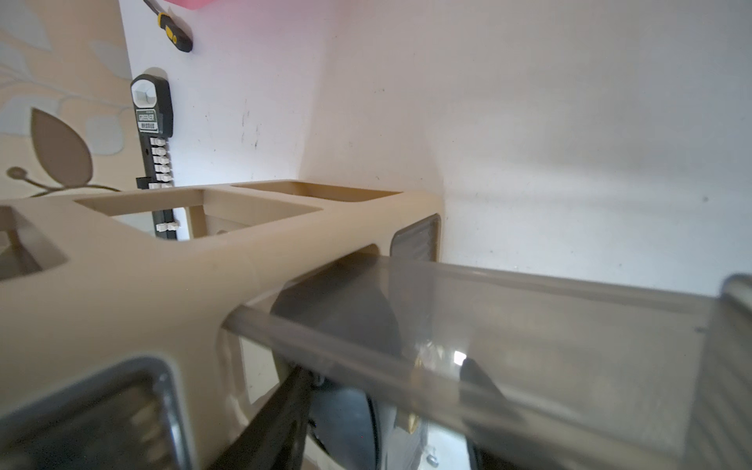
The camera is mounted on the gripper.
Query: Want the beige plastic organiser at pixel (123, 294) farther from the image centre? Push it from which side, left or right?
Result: right
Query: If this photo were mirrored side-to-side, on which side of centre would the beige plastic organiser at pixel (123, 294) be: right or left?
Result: right
